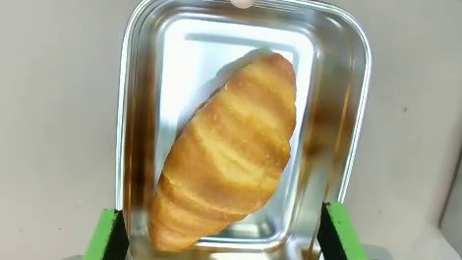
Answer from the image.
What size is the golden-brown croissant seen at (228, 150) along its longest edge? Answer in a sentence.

It's about 143 millimeters long.

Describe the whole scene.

A golden-brown bread roll with a ridged, croissant-like top lies diagonally in a shiny rectangular metal tray. The tray is on a plain greyish surface. Green and black gripper fingers reach in from the bottom edge on either side.

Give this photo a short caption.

Bread roll in a metal tray

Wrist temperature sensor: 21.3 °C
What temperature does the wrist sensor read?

The wrist sensor reads 21.3 °C.

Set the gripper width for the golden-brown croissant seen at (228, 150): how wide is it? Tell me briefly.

Roughly 67 millimeters.

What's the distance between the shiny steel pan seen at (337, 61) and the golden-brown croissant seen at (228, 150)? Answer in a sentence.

I get 84 millimeters.

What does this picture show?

It shows a golden-brown, croissant-like bread roll lying in a shiny metal tray, seen from above.

